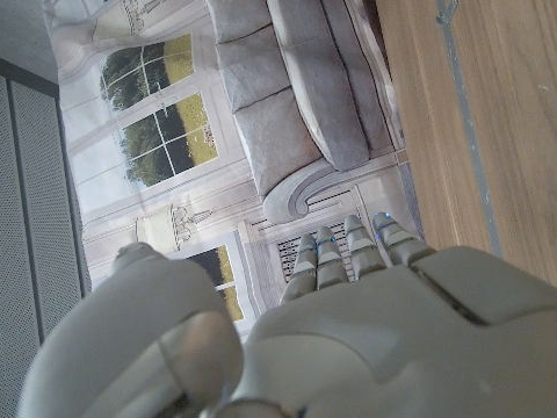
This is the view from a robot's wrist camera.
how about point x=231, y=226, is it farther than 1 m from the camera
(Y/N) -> N
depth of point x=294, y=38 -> Measured from the camera, point x=294, y=38 is 0.623 m away.
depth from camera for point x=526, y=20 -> From where the picture was taken, point x=526, y=20 is about 0.168 m away.
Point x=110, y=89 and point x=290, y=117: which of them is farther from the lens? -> Comparing point x=110, y=89 with point x=290, y=117, the object at greater depth is point x=110, y=89.
